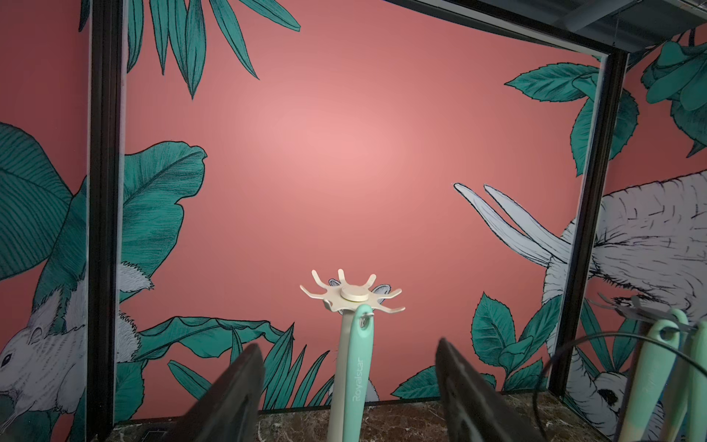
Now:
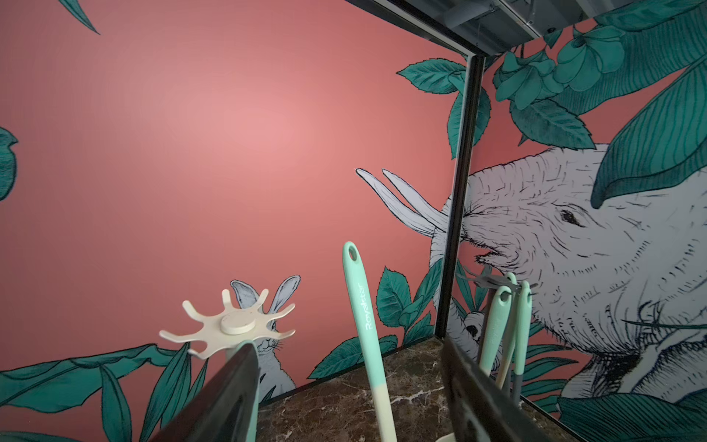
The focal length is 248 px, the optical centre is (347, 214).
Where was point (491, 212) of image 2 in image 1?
[639, 243]
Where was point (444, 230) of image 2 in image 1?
[565, 261]
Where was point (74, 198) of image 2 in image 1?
[232, 197]
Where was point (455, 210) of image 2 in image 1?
[582, 238]
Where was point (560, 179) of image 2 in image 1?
out of view
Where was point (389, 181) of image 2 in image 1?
[491, 198]
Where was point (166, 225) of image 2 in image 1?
[286, 224]
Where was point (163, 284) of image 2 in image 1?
[280, 272]
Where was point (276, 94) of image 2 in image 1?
[380, 114]
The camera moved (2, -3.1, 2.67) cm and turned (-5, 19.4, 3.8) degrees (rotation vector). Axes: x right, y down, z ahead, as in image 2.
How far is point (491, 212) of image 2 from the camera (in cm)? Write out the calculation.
Match in image 1: (639, 243)
Lens distortion: small
Without the rotation = (639, 243) rotated by (5, -19.4, -3.8) degrees = (492, 204)
Shift in y = 204 − 212 = -8 px, too small to triangulate
Estimated depth ≈ 83.0 cm
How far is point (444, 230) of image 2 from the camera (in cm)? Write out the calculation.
Match in image 1: (565, 261)
Lens distortion: small
Without the rotation = (565, 261) rotated by (5, -19.4, -3.8) degrees = (447, 223)
Shift in y = 223 − 230 = -7 px, too small to triangulate
Estimated depth ≈ 93.0 cm
